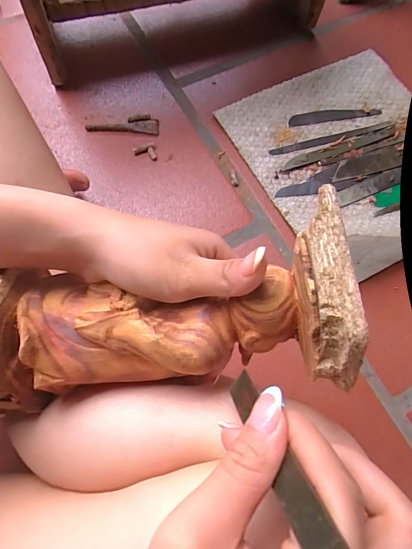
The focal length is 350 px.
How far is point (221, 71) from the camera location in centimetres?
54.9

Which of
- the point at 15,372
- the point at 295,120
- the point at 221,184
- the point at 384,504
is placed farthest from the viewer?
the point at 295,120

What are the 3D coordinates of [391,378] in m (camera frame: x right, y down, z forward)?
(0.202, 0.113, 0.382)

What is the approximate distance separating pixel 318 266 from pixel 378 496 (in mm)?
95

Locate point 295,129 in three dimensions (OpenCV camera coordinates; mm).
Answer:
(128, -210, 504)

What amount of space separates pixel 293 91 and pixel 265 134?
3.78 inches

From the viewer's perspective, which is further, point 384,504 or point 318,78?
point 318,78

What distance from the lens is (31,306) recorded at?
8.20 inches

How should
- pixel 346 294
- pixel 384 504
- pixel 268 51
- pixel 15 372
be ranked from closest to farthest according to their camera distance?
pixel 384 504, pixel 346 294, pixel 15 372, pixel 268 51

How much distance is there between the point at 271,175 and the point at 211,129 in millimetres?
116

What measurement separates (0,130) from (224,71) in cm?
38.1

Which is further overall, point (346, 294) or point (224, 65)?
point (224, 65)

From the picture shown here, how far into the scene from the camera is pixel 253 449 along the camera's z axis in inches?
5.23

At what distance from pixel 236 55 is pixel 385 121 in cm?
25.5

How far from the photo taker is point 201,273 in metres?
0.185

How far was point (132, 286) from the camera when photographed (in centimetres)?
19.3

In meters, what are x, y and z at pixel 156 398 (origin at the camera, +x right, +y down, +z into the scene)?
(-0.030, 0.074, 0.208)

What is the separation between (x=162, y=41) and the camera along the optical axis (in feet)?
1.990

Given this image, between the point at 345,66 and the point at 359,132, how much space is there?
141 mm

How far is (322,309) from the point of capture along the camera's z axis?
158 mm

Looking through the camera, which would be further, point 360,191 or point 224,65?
point 224,65

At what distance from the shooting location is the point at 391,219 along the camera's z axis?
44.8 cm

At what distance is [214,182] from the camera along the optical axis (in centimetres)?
46.1
